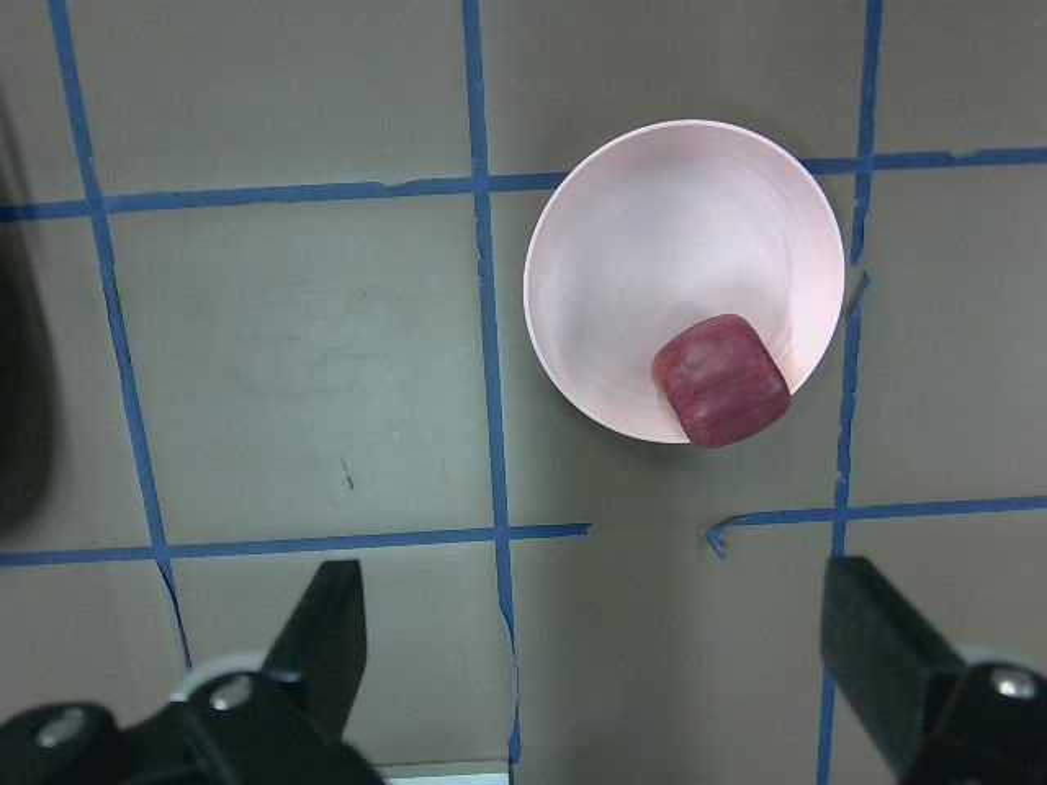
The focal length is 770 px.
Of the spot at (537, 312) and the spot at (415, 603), the spot at (537, 312) is higher.
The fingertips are 347 mm off the work surface.
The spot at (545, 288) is 17 mm above the work surface.
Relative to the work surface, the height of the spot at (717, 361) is 69 mm.
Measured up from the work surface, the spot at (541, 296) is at 19 mm.
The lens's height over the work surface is 490 mm.
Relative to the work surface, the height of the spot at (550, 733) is 0 mm.
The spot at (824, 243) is 22 mm above the work surface.
